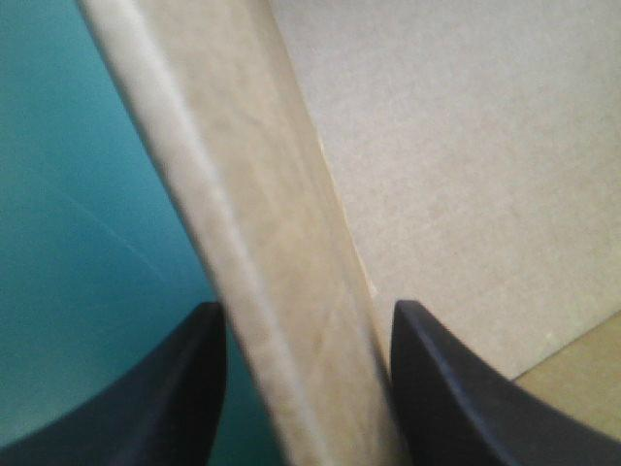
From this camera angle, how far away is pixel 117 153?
298 millimetres

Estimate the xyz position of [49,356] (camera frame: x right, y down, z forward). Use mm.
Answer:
(-148, 85, 279)

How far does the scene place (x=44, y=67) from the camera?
0.987 feet

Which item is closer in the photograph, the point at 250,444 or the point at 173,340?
the point at 173,340

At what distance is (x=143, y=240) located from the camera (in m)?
0.292

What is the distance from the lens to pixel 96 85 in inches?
11.92

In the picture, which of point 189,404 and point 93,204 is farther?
point 93,204

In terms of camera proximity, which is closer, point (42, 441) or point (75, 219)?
point (42, 441)

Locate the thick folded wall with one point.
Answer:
(253, 194)

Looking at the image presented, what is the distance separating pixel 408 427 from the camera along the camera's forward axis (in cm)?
10.4

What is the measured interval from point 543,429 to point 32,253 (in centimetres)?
29.3

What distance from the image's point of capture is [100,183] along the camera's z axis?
29.5 cm

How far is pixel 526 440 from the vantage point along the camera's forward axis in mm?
64

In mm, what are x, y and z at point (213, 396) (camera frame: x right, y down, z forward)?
(-20, 41, 106)

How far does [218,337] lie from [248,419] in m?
0.199

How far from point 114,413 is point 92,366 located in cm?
23.8

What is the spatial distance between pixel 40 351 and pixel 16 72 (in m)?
0.170

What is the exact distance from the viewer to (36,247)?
11.28 inches
